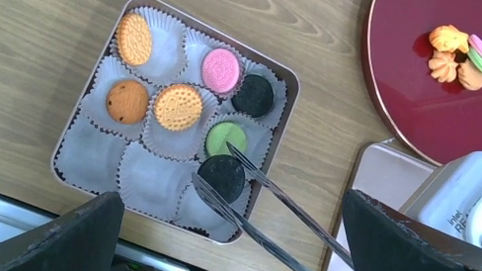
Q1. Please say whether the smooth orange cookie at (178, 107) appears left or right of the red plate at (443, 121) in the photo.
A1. left

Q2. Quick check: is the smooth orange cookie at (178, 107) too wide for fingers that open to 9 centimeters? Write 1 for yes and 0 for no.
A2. 0

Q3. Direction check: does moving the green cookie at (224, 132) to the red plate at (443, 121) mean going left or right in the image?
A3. right

